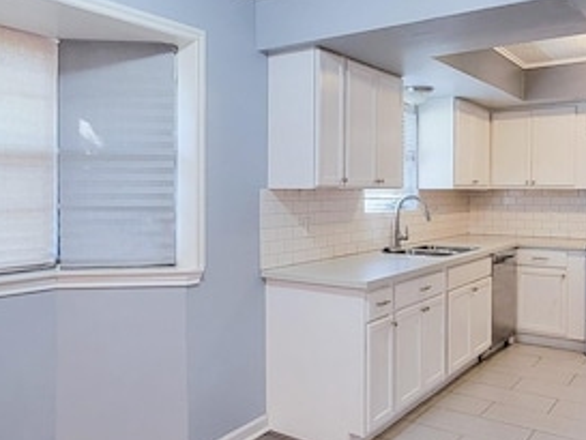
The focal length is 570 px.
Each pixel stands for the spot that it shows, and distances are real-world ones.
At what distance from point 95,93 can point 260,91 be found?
0.91 meters

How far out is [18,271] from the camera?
2537mm

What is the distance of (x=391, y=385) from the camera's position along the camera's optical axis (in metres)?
3.17

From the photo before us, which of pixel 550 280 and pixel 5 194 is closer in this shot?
pixel 5 194

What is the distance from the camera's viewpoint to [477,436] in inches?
126

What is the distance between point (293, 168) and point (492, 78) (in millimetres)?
2041

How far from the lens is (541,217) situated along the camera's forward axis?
5.47m

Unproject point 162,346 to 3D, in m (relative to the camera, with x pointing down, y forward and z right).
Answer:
(0.60, 2.75, -0.63)

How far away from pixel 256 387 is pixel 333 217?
4.02 feet

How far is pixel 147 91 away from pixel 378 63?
58.8 inches

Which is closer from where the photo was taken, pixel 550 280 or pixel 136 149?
pixel 136 149

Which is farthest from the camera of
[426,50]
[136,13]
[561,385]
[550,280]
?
[550,280]

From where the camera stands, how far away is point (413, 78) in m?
4.03

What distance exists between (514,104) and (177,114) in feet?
11.6

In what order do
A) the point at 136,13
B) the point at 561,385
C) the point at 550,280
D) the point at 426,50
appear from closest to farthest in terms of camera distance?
the point at 136,13
the point at 426,50
the point at 561,385
the point at 550,280

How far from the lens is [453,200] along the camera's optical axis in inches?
219

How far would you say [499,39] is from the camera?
292 cm

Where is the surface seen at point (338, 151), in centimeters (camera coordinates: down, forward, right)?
(-41, 329, 26)

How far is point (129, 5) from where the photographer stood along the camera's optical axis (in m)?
2.46

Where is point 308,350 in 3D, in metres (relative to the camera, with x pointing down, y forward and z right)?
(0.71, 3.13, 0.08)

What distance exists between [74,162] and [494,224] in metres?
4.29

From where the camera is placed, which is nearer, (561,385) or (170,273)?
(170,273)

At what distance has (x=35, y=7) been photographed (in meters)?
2.23
